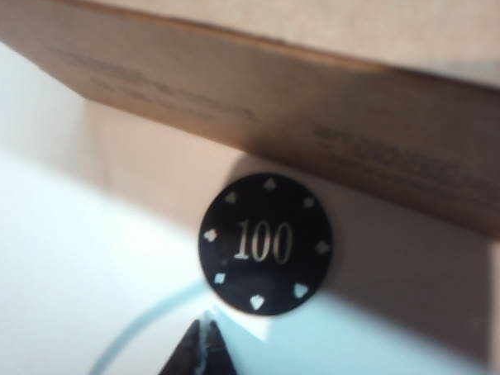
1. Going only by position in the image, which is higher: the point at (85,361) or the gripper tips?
The gripper tips.
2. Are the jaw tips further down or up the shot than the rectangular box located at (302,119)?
Down.
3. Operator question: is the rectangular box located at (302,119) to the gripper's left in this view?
No.
